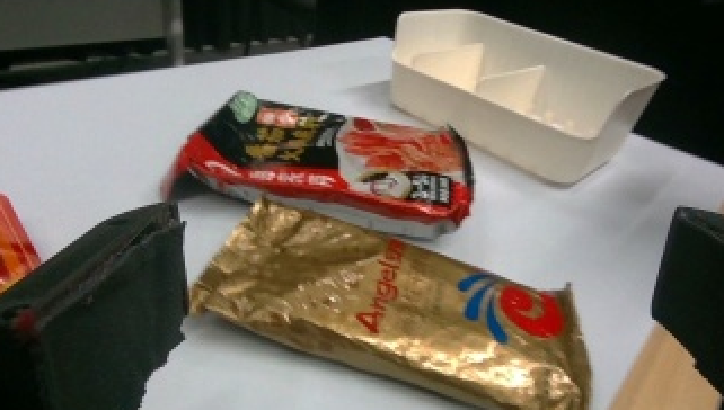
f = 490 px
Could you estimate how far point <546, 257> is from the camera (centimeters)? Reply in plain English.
From the lens, point <546, 257> is about 33.3 cm away.

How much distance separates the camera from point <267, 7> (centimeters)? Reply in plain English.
Measured from the camera, point <267, 7> is 256.4 cm away.

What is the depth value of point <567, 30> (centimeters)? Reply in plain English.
The depth of point <567, 30> is 110.4 cm.

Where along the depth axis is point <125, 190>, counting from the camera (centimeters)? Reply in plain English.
In camera coordinates, point <125, 190> has a depth of 33.1 cm.

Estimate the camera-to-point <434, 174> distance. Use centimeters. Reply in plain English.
In camera coordinates, point <434, 174> has a depth of 32.7 cm.

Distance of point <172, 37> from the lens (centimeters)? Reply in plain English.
Point <172, 37> has a depth from the camera of 178.1 cm.

